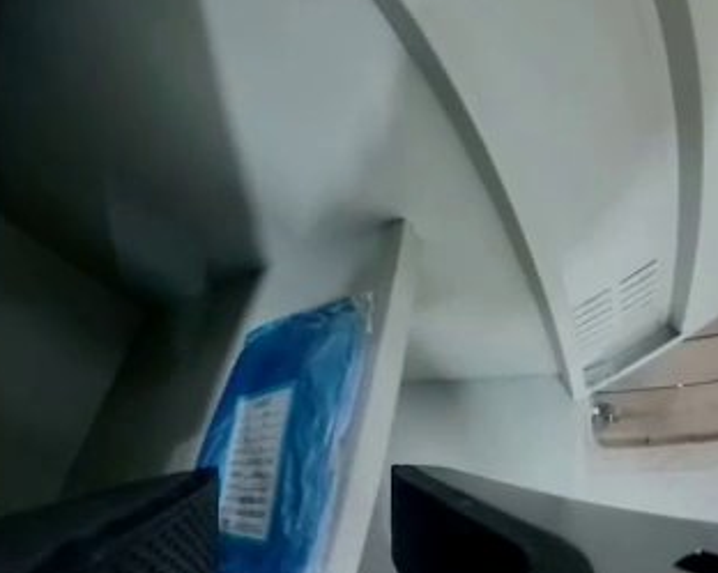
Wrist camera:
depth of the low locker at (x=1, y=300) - 24.0 centimeters
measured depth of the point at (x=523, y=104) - 12.7 centimeters
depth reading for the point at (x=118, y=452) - 23.0 centimeters
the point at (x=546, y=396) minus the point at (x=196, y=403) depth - 8.9 centimeters
